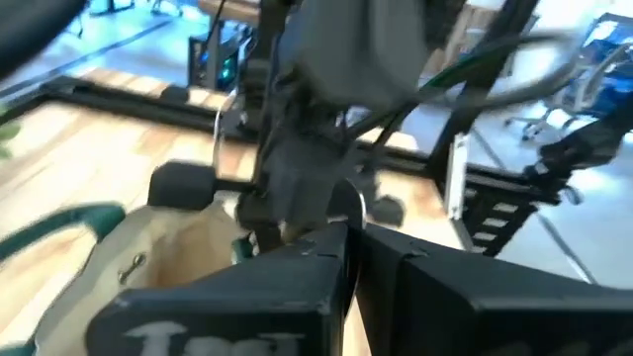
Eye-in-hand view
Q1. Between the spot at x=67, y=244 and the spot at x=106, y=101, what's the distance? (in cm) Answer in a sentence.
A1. The straight-line distance between the spot at x=67, y=244 and the spot at x=106, y=101 is 33.7 cm.

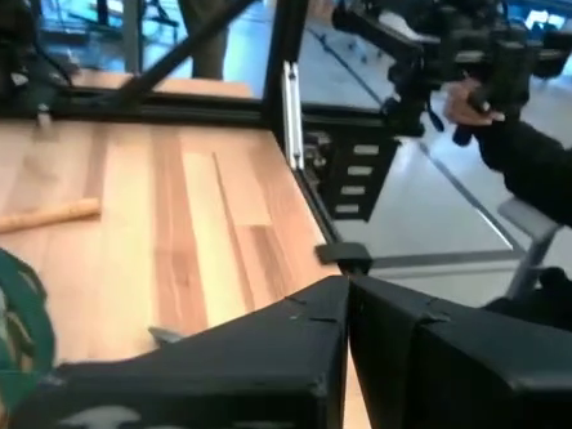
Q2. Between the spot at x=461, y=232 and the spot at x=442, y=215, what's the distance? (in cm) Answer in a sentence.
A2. The straight-line distance between the spot at x=461, y=232 and the spot at x=442, y=215 is 14.2 cm.

